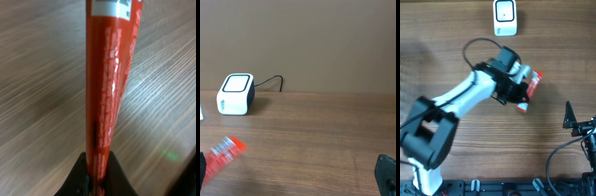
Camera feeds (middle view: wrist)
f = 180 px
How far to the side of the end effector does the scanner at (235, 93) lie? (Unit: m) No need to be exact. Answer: 0.16m left
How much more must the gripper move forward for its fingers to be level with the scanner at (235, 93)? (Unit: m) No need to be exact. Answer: 0.38m
